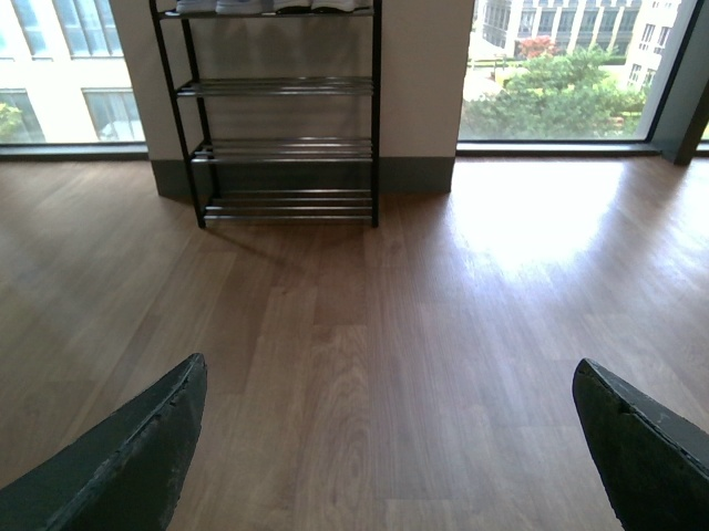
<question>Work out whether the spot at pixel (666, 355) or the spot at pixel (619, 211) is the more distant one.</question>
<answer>the spot at pixel (619, 211)</answer>
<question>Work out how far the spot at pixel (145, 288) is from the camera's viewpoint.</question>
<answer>99.0 cm</answer>
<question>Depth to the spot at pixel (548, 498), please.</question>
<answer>58.3 cm</answer>
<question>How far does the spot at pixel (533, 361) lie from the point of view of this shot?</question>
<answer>78.3 cm</answer>
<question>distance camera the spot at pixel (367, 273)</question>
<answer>102.9 cm</answer>
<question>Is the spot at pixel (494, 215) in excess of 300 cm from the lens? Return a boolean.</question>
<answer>false</answer>
